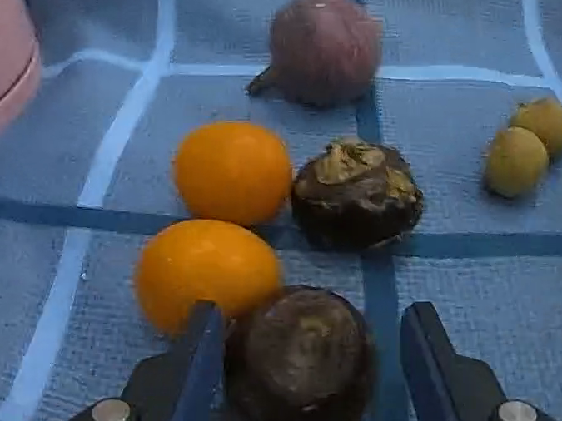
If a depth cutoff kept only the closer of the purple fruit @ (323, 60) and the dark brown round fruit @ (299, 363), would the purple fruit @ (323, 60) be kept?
no
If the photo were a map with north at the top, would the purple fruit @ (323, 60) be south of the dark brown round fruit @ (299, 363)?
no
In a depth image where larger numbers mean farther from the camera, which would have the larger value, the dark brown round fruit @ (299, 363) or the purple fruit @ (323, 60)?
the purple fruit
